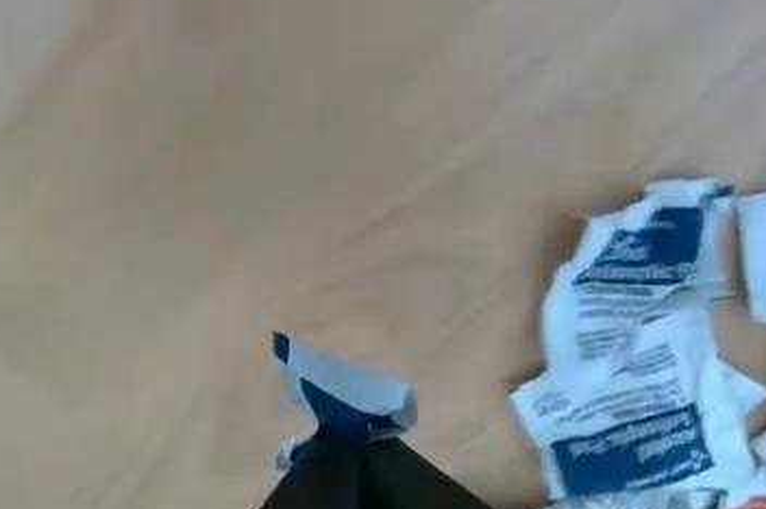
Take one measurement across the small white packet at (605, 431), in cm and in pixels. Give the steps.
Physical size ≈ 4.8 cm
Endpoints: (540, 454), (728, 390)
Size in pixels = √((728 - 540)² + (454 - 390)²) = 199 px
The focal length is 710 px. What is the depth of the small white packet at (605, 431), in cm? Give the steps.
Distance = focal length · physical size / size in pixels = 710 · 4.8 / 199 = 17.1 cm
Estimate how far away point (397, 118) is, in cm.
13.6
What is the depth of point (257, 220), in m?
0.14
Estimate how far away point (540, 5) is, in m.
0.13
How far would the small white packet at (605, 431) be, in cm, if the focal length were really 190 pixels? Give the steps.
Distance = focal length · physical size / size in pixels = 190 · 4.8 / 199 = 4.6 cm
